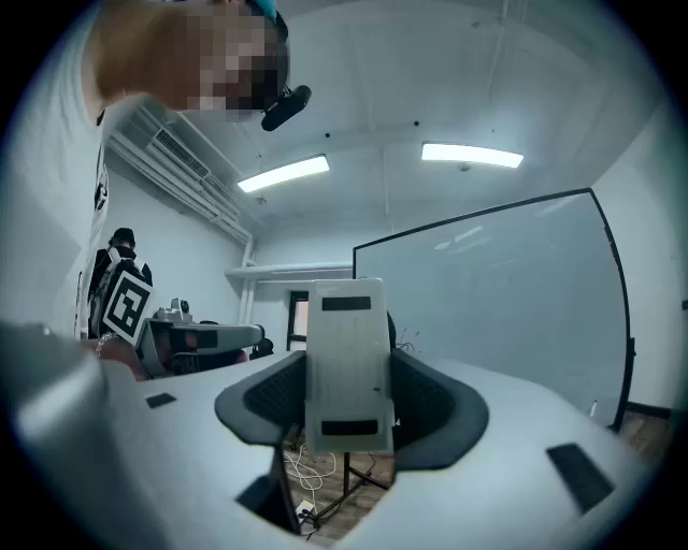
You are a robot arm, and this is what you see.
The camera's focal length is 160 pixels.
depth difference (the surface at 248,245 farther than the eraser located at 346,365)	268 centimetres
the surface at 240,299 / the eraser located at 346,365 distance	355 centimetres
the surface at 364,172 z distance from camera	214 centimetres
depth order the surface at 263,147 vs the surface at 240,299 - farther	the surface at 240,299
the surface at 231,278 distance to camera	273 centimetres
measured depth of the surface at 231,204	233 centimetres
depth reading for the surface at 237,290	283 centimetres
